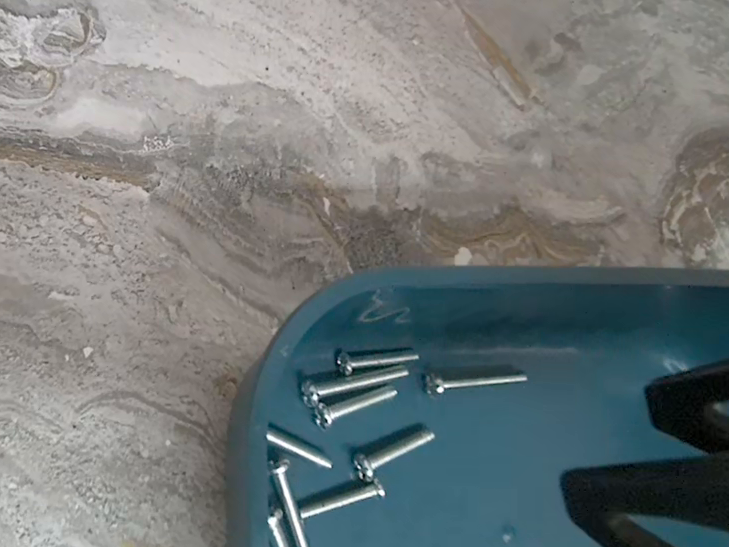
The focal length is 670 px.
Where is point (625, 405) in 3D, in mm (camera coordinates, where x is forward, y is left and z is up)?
(313, -98, -49)

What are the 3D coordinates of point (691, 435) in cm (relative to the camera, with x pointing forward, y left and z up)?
(23.7, -9.1, -4.4)

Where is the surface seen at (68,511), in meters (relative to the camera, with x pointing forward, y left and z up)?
(0.210, 0.098, -0.075)

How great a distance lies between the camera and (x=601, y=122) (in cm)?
34.6

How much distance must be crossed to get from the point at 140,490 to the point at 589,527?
0.437 ft

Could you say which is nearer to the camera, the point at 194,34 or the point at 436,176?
the point at 194,34

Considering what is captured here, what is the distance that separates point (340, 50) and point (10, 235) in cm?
15.6

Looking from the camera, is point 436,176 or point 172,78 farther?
point 436,176

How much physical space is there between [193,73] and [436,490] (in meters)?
0.17

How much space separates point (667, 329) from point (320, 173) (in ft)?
0.47

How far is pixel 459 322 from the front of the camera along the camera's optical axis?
10.49 inches

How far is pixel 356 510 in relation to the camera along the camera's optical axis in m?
0.25

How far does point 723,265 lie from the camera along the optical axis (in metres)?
0.36

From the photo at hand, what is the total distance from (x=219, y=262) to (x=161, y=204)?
30 mm

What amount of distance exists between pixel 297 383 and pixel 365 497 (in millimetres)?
45

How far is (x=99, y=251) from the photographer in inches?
9.03

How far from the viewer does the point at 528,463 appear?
11.36 inches

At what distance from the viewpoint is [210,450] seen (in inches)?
9.31

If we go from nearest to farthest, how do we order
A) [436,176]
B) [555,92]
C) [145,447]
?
[145,447]
[436,176]
[555,92]

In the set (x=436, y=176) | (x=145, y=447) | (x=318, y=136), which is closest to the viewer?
(x=145, y=447)

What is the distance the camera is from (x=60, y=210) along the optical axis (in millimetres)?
225

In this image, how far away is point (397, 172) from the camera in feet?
0.96

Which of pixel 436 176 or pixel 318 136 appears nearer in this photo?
pixel 318 136
